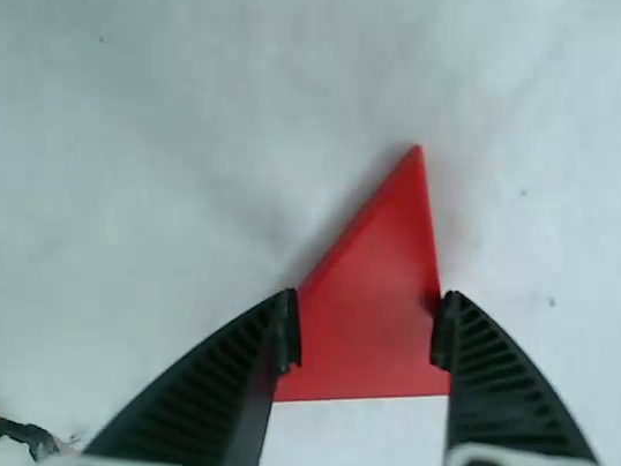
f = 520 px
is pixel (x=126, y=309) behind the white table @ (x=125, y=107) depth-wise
yes
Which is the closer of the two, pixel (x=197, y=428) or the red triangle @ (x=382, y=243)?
pixel (x=197, y=428)
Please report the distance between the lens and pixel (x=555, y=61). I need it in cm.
9.7
